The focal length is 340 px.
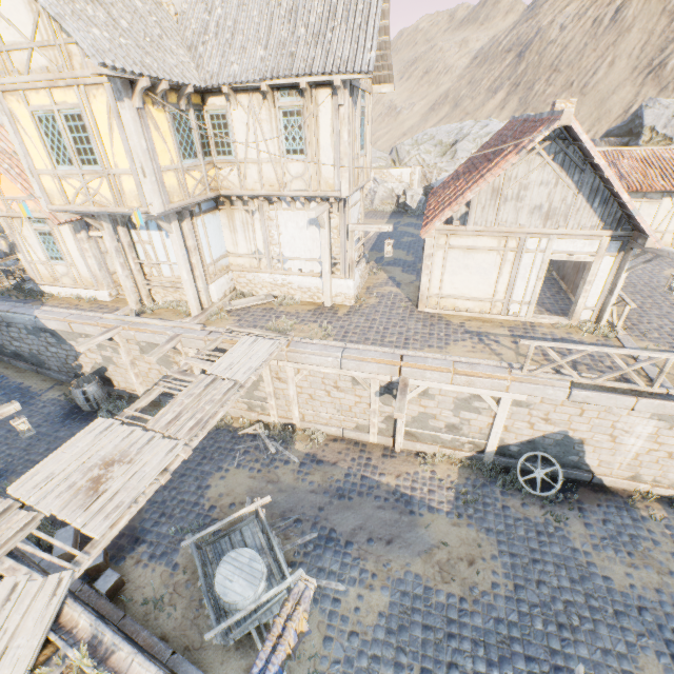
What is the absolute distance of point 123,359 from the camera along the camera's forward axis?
12461mm

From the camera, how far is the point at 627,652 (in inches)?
266

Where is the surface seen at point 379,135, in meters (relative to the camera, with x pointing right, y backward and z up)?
(9.22, -72.81, 43.57)

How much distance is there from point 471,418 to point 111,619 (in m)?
9.89

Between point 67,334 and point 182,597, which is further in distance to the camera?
point 67,334

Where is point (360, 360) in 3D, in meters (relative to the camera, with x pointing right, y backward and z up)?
(0.70, -9.92, -0.70)

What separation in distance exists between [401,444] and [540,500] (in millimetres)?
4105

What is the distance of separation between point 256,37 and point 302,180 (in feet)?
12.9

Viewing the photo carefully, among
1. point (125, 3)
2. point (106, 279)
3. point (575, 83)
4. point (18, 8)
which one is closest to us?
point (18, 8)

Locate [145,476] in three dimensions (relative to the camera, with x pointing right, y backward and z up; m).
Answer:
(-3.64, -6.43, -2.66)

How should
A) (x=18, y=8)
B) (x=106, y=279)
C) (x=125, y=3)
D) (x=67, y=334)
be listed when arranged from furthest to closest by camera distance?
(x=106, y=279), (x=67, y=334), (x=125, y=3), (x=18, y=8)

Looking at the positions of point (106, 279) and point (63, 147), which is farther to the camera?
point (106, 279)

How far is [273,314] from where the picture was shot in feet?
41.3

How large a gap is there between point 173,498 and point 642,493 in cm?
1348

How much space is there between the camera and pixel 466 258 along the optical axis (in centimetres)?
1113

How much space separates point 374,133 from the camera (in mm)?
75500

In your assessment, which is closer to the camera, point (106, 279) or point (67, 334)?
point (67, 334)

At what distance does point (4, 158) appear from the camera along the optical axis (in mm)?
11133

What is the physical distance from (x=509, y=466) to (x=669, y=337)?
642 cm

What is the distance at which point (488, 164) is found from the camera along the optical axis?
1046 cm

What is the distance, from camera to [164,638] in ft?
23.5

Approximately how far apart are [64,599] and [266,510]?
5129mm

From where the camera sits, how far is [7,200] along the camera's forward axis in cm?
1261
